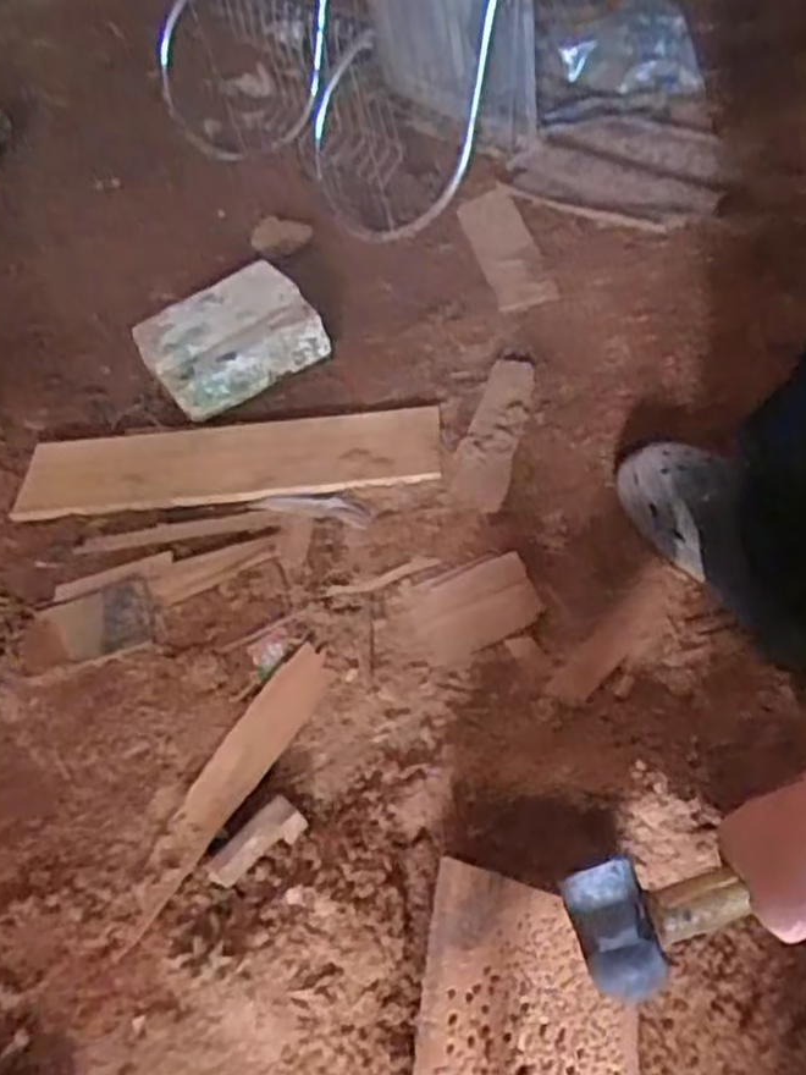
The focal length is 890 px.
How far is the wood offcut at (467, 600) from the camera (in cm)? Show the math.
Opposite edges: (413, 637), (532, 582)
Physical span ≈ 11.4 cm
Span in the image = √((532 - 413)² + (637 - 582)²) = 131 px
Depth = focal length × physical span / span in the image = 890 × 11.4 / 131 = 77.5 cm
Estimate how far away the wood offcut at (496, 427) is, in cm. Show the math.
Opposite edges: (517, 358), (468, 509)
Physical span ≈ 16.2 cm
Span in the image = √((517 - 468)² + (509 - 358)²) = 159 px
Depth = focal length × physical span / span in the image = 890 × 16.2 / 159 = 90.7 cm
